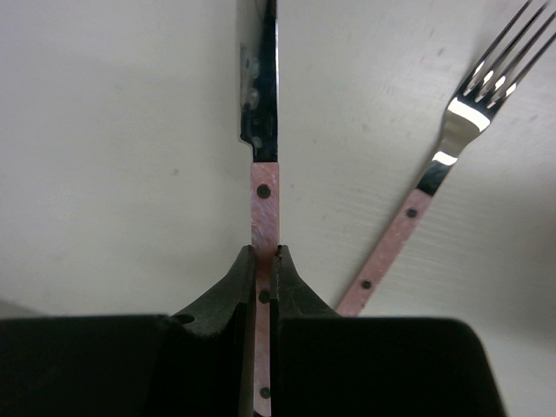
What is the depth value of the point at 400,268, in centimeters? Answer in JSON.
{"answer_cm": 20.1}
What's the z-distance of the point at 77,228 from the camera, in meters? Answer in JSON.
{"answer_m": 0.231}
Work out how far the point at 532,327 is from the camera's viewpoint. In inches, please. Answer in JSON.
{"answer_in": 7.6}
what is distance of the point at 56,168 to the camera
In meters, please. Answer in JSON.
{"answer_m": 0.229}
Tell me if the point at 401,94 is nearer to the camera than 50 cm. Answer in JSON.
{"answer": true}
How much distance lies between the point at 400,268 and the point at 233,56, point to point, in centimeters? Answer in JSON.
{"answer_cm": 16.1}
